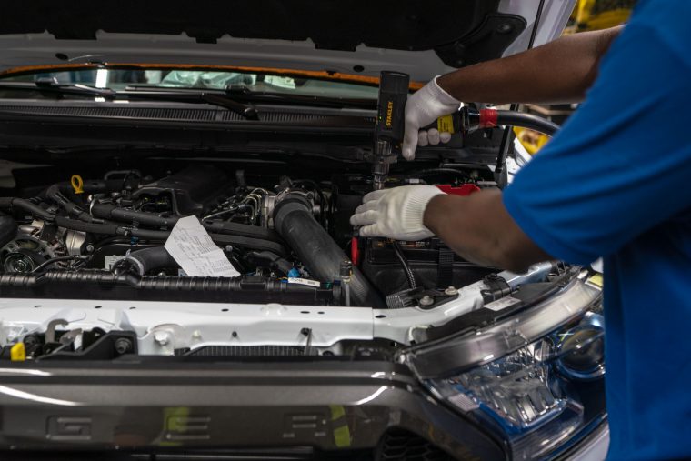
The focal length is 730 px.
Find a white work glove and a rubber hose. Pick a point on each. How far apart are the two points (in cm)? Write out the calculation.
White work glove: pixel (395, 213), depth ≈ 132.9 cm
Rubber hose: pixel (319, 249), depth ≈ 144.6 cm
Difference across the image ≈ 15.9 cm
Depth difference = 144.6 - 132.9 = 11.7 cm
Distance = sqrt(difference across the image^2 + depth difference^2) = sqrt(15.9^2 + 11.7^2) = 19.7 cm
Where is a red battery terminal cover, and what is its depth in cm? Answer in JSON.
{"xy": [459, 189], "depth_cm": 148.1}
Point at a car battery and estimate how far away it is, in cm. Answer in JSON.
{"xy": [420, 263], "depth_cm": 146.8}
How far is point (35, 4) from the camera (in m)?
1.534
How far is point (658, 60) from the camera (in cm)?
83.8
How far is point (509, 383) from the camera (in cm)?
118.3
